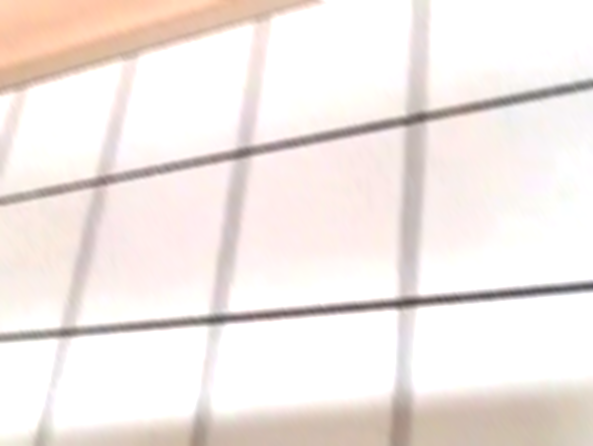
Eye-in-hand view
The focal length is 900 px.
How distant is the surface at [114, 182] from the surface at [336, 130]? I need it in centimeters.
14.7cm

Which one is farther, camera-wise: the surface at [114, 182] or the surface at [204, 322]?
the surface at [114, 182]

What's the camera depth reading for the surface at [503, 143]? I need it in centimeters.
42.5cm

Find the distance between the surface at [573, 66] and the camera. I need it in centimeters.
42.8cm

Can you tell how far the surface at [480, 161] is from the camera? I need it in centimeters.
42.6cm

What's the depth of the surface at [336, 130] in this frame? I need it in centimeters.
47.5cm

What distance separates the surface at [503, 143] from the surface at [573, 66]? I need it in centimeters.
4.8cm

